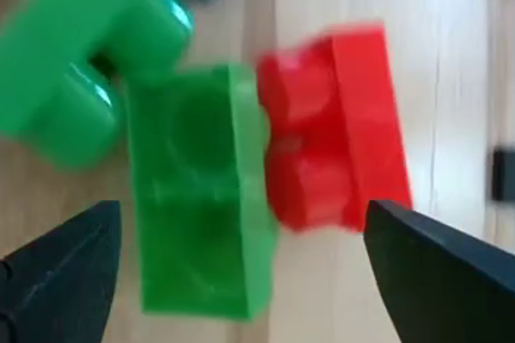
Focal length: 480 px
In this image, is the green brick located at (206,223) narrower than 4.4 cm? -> Yes.
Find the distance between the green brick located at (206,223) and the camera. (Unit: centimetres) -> 11.8 cm.
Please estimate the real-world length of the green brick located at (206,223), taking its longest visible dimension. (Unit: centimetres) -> 6.1 cm.
